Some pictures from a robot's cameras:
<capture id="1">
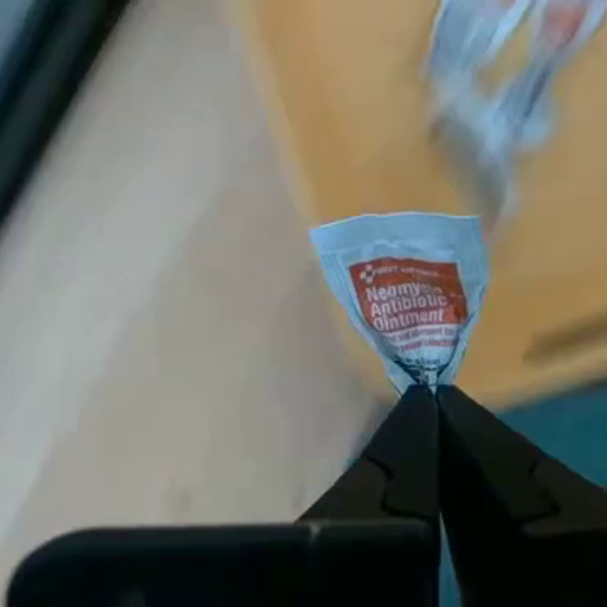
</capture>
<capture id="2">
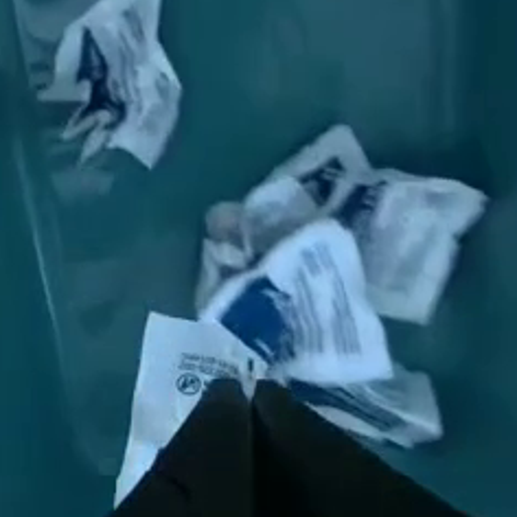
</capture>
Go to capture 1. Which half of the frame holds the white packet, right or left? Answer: right
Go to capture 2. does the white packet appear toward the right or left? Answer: left
